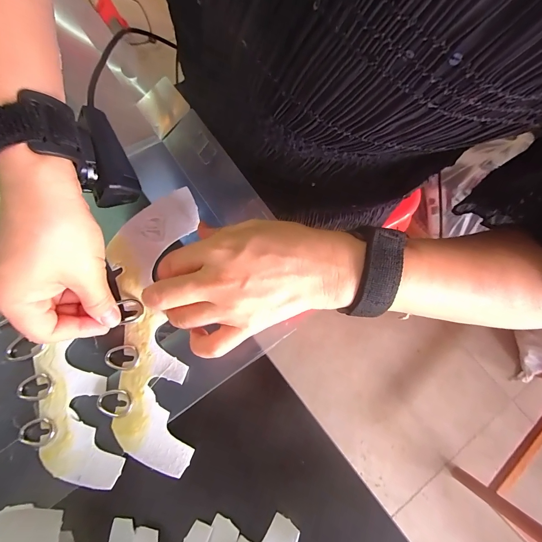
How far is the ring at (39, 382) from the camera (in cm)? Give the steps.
Edge pixels: (17, 388), (53, 388)
Actual size: about 2.8 cm
Apparent size = 53 - 17 = 36 px
Focal length: about 300 px
Depth = focal length * actual size / apparent size = 300 * 2.8 / 36 = 23.3 cm
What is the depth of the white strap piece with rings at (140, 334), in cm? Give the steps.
Edge pixels: (176, 189), (169, 476)
Actual size: about 22.7 cm
Apparent size = sqrt((176 - 169)^2 + (476 - 189)^2) = 287 px
Depth = focal length * actual size / apparent size = 300 * 22.7 / 287 = 23.7 cm
